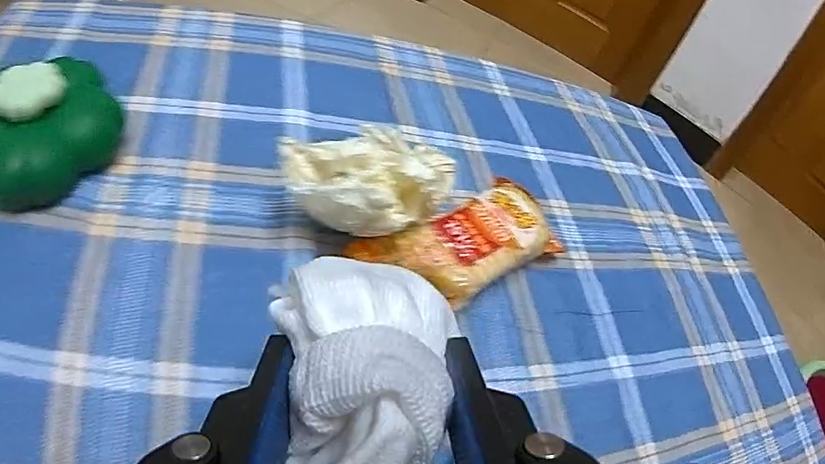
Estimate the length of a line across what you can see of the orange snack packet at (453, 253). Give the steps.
True size ~ 3.8 cm
Opposite edges: (438, 216), (472, 296)
Apparent size = sqrt((472 - 438)**2 + (296 - 216)**2) = 87 px
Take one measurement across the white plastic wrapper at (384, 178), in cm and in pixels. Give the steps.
True size ~ 6.8 cm
Opposite edges: (291, 192), (455, 169)
Apparent size = sqrt((455 - 291)**2 + (192 - 169)**2) = 166 px
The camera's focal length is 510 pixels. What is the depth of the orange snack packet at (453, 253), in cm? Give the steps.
Depth = focal length * true size / apparent size = 510 * 3.8 / 87 = 22.3 cm
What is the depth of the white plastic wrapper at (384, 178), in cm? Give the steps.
Depth = focal length * true size / apparent size = 510 * 6.8 / 166 = 20.9 cm
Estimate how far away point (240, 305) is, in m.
0.192
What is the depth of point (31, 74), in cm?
18.9
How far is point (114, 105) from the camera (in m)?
0.213
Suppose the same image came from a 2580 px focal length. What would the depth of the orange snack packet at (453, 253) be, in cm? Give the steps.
Depth = focal length * true size / apparent size = 2580 * 3.8 / 87 = 112.7 cm
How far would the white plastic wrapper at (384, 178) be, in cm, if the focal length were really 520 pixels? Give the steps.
Depth = focal length * true size / apparent size = 520 * 6.8 / 166 = 21.3 cm
